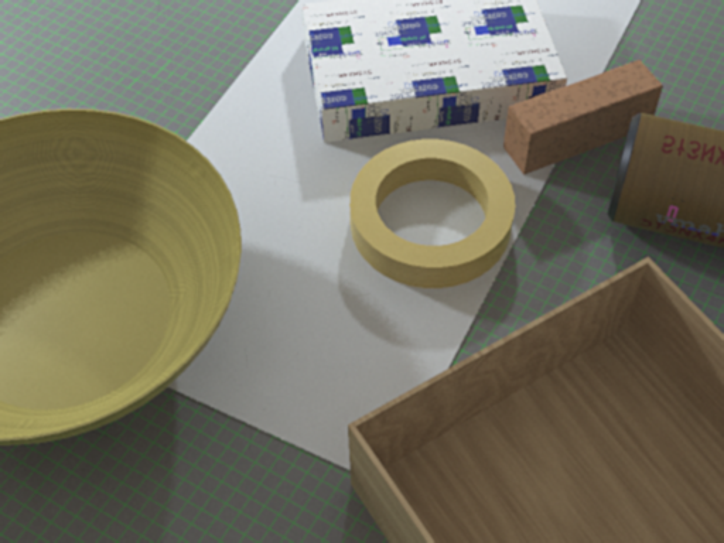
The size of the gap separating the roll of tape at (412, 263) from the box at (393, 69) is 3 cm.
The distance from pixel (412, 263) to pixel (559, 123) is 15 cm.
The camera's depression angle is 54 degrees.
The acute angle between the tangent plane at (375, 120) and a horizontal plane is 90 degrees.
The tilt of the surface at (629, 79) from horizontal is 0 degrees.
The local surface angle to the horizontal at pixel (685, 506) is 0 degrees.
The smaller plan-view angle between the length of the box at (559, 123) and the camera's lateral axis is 25 degrees.
